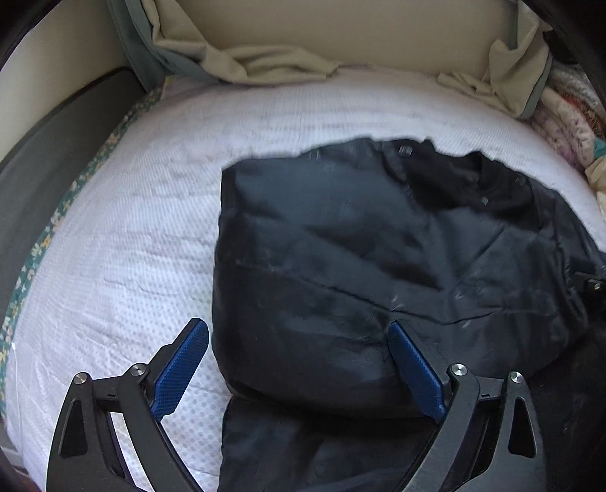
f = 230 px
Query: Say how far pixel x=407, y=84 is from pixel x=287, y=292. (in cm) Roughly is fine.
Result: 65 cm
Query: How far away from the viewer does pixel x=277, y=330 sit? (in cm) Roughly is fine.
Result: 11 cm
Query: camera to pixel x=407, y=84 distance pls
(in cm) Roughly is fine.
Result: 44 cm
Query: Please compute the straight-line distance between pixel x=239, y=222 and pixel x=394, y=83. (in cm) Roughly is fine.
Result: 60 cm
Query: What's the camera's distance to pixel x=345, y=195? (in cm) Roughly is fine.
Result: 16 cm
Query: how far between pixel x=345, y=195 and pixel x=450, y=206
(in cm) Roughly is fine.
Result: 12 cm
